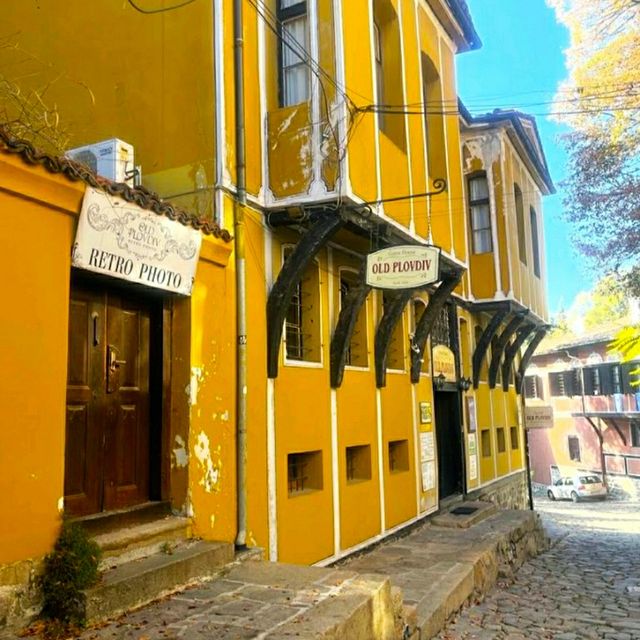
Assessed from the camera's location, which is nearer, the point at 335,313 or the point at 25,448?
the point at 25,448

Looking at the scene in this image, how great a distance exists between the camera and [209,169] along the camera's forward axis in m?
6.97

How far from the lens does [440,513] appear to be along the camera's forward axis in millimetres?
12219

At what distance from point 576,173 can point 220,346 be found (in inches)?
455

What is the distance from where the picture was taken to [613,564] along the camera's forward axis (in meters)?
12.0

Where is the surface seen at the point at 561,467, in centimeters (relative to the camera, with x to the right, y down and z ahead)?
(1485, 907, 3934)

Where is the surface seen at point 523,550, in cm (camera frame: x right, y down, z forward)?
(379, 430, 1193)

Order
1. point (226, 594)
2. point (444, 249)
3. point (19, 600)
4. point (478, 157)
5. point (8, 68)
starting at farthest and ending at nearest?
point (478, 157)
point (444, 249)
point (8, 68)
point (226, 594)
point (19, 600)

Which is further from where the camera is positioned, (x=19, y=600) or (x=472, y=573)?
(x=472, y=573)

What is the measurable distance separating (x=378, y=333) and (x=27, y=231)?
6.34m

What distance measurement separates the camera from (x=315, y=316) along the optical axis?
853cm

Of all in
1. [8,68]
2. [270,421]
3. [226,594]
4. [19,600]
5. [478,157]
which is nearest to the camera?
[19,600]

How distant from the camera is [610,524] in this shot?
21.7 m

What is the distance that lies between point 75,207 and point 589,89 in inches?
451

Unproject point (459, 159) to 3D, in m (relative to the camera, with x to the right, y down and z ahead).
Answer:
(2.76, -3.18, 12.66)

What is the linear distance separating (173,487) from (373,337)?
188 inches

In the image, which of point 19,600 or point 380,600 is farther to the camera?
point 380,600

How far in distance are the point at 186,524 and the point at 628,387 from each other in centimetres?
3136

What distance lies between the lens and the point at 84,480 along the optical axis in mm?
5309

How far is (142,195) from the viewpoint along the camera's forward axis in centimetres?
560

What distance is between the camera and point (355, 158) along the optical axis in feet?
24.8

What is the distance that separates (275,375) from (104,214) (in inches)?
117

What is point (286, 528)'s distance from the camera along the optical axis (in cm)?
740
